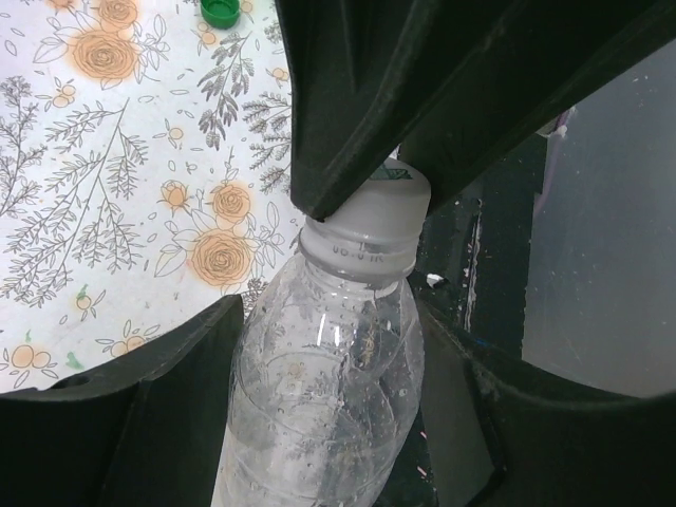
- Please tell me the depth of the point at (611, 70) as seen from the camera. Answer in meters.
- approximately 0.070 m
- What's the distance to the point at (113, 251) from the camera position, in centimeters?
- approximately 26.7 cm
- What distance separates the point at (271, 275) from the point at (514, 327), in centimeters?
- approximately 20.6 cm
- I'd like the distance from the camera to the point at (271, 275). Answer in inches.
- approximately 11.6 in
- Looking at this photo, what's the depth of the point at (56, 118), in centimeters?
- approximately 27.7 cm
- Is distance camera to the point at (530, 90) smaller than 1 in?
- no
